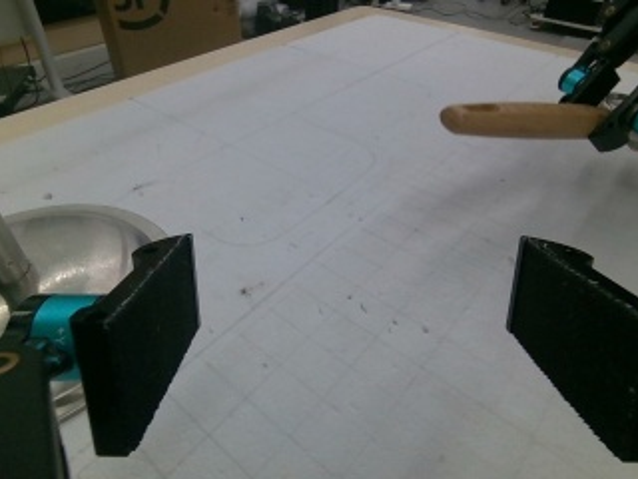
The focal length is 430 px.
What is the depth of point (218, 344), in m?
0.193
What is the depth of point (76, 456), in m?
0.155
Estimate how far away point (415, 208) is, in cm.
27.3
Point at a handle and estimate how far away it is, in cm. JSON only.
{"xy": [519, 120], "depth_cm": 23.5}
